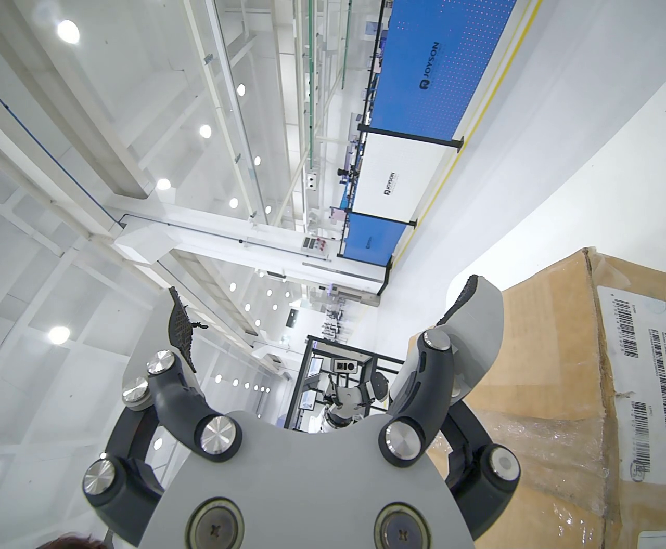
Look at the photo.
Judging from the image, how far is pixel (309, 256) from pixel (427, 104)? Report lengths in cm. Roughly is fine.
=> That's roughly 298 cm.
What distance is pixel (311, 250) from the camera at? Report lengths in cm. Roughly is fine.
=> I'd say 469 cm.
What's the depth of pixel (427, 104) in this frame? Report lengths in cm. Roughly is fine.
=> Maybe 253 cm.
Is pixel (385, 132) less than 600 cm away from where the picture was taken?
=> yes
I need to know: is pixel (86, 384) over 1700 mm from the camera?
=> yes
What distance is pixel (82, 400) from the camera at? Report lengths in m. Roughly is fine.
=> Depth: 3.56 m.
